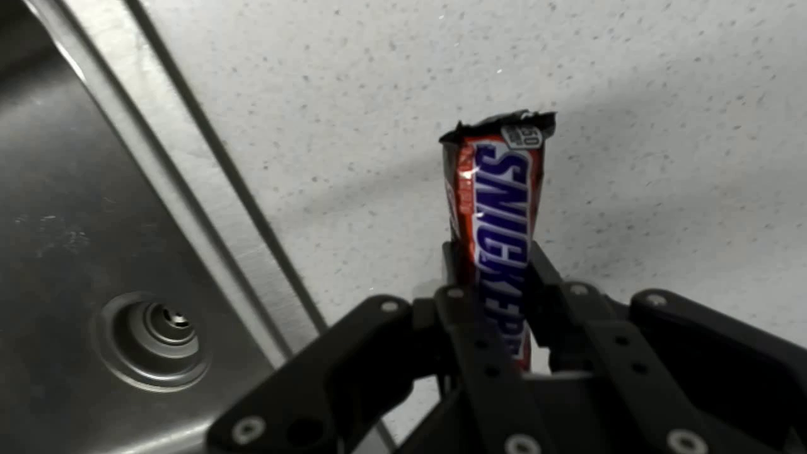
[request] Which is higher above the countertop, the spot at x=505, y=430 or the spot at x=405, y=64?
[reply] spot at x=505, y=430
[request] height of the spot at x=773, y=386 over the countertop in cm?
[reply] 17.1
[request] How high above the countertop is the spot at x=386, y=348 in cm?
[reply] 15.4
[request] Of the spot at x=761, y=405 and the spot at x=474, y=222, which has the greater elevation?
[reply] spot at x=761, y=405
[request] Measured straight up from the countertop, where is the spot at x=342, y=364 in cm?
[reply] 16.7
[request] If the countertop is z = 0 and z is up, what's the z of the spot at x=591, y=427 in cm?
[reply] 18.6
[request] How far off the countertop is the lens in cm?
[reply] 24.9
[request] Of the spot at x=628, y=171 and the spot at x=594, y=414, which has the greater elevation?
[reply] spot at x=594, y=414
